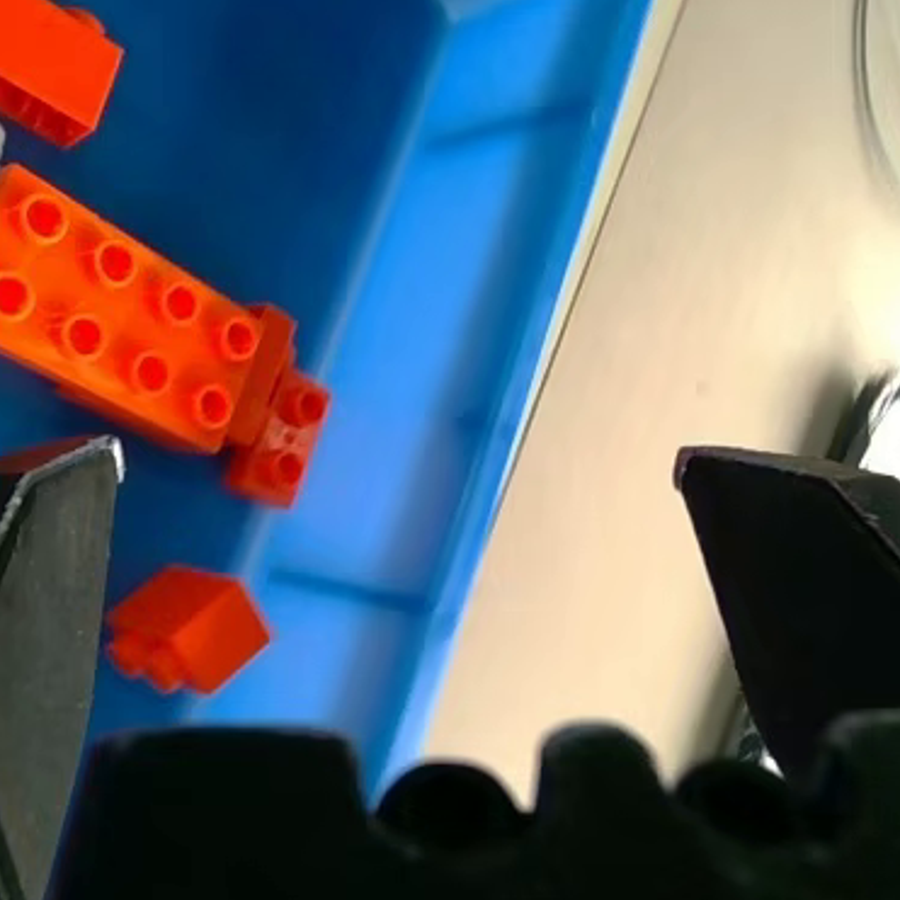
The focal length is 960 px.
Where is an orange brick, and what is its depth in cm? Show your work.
Pixel: (52, 287)
Edge pixels: (64, 388), (144, 247)
Size in pixels = √((144 − 64)² + (388 − 247)²) = 162 px
Physical size ≈ 2.9 cm
Distance = focal length × physical size / size in pixels = 960 × 2.9 / 162 = 17.2 cm
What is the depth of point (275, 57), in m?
0.217
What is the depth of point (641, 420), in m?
0.302
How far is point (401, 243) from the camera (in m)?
0.216
